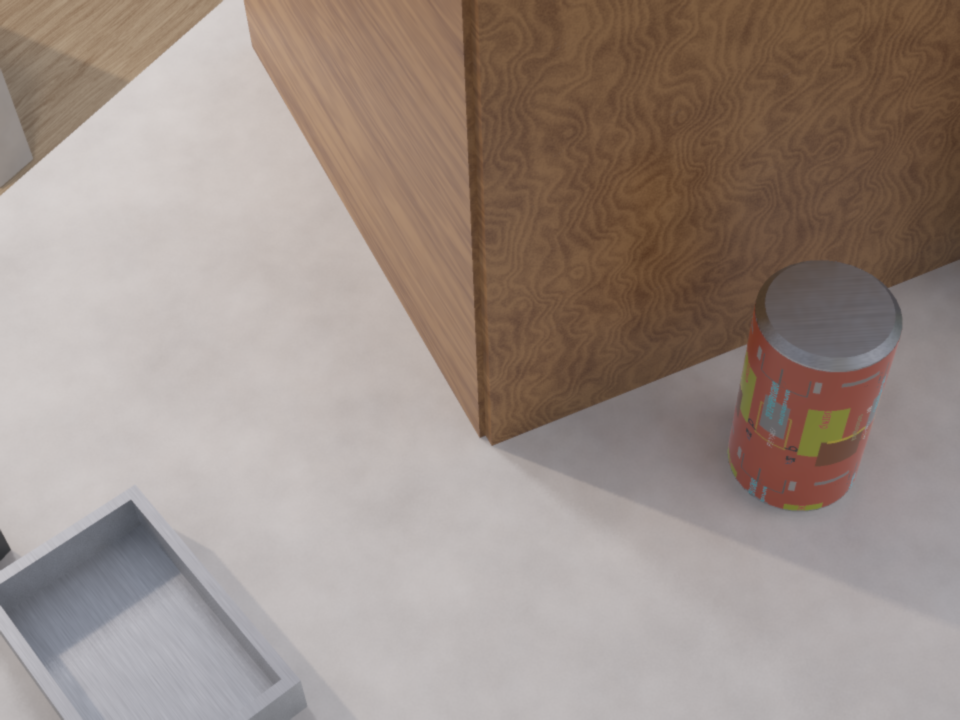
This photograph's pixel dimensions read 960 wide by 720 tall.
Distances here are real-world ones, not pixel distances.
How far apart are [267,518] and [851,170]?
34.2 centimetres

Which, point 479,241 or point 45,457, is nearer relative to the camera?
point 479,241

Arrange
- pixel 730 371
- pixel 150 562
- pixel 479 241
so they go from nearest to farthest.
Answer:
pixel 479 241 < pixel 150 562 < pixel 730 371

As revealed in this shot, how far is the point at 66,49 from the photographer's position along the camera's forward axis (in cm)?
222.3

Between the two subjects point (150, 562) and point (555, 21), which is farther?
point (150, 562)

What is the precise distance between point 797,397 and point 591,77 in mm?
177

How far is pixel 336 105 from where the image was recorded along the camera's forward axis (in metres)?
0.79

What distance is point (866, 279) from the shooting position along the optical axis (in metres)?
0.66

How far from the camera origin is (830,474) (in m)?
0.70

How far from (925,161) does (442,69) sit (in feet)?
0.94

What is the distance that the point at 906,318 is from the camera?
0.80 metres

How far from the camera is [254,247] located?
0.85 m

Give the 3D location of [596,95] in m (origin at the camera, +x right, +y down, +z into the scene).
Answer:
(0.048, -0.110, 0.597)

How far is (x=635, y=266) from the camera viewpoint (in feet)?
2.28

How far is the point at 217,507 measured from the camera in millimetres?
735

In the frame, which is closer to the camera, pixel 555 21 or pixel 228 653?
pixel 555 21

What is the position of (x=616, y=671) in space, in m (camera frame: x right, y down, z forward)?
(0.064, 0.146, 0.672)

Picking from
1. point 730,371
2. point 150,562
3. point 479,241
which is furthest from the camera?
point 730,371

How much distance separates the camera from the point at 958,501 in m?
0.73

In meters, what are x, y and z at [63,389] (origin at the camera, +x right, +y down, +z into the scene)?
(-0.228, 0.016, 0.785)

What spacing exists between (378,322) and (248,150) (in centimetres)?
16.8

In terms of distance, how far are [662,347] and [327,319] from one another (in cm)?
19.1

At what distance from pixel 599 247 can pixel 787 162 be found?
102 mm
